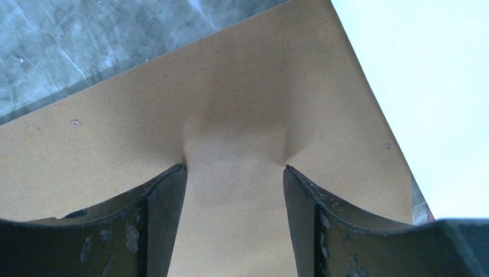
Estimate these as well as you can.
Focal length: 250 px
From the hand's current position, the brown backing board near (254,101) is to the right.
